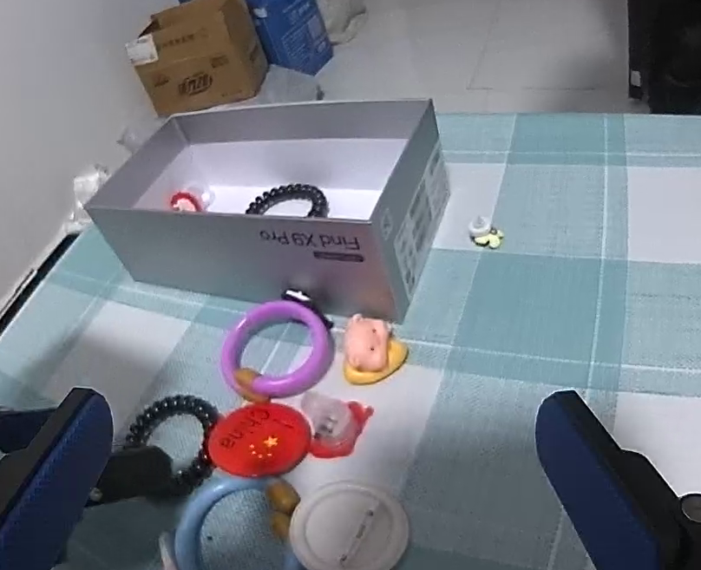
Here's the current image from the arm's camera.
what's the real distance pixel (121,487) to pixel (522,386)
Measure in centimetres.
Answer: 15.9
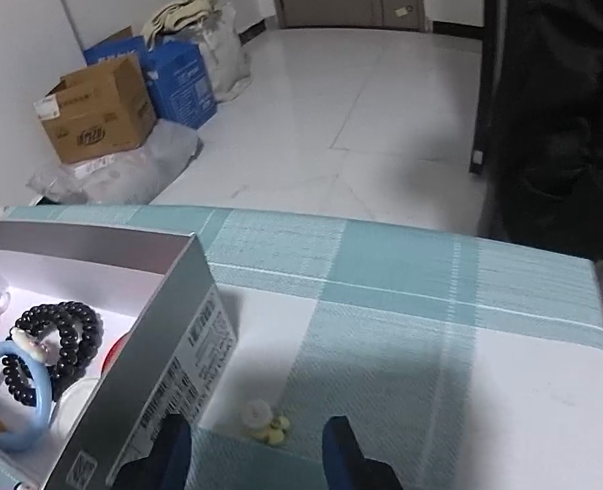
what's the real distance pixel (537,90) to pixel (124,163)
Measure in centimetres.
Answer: 94.2
